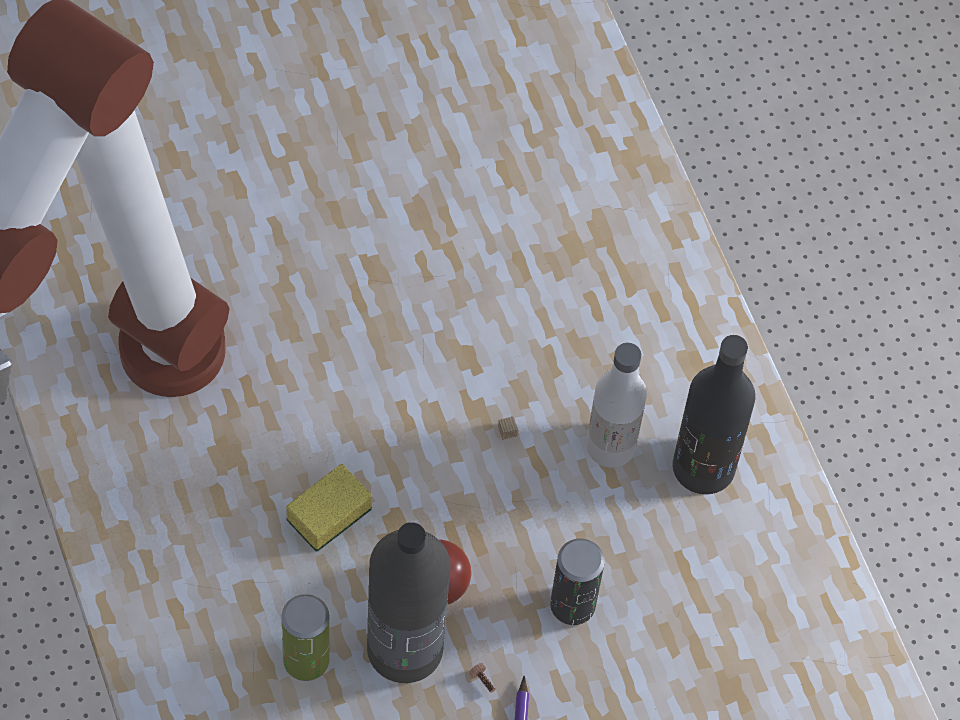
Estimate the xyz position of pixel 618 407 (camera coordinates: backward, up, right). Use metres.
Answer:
(-3.425, -0.055, 0.159)

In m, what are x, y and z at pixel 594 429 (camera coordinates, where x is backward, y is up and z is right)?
(-3.498, -0.081, 0.134)

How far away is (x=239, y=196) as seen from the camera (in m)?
3.708

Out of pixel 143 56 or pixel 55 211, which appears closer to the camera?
pixel 143 56

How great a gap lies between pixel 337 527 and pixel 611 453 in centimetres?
33.5

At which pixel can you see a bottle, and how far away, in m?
[617,410], 3.429 m

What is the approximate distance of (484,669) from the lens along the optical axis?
134.53 inches

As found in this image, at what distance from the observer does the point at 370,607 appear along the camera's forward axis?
329.4cm

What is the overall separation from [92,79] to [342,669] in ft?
2.817

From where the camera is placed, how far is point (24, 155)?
292.2 cm

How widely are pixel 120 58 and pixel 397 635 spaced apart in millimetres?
770

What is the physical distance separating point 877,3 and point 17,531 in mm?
1679

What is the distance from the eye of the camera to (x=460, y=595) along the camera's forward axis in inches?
135.02

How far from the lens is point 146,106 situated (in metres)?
3.763

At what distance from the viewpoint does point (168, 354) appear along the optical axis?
11.418ft

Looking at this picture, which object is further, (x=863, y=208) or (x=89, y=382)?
(x=863, y=208)

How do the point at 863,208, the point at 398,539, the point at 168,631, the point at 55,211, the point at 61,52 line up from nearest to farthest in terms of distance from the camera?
the point at 61,52
the point at 398,539
the point at 168,631
the point at 55,211
the point at 863,208

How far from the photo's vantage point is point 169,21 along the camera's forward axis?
3.825 meters
